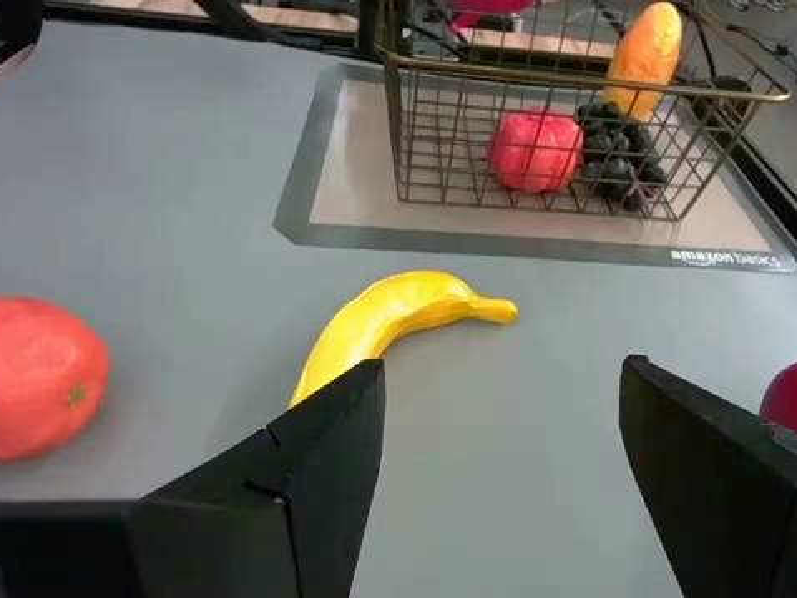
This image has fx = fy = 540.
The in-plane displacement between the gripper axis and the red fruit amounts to 1.7 inches right and 0.5 inches up.
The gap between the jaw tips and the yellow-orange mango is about 17.5 inches.
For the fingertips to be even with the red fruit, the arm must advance 12.7 inches.
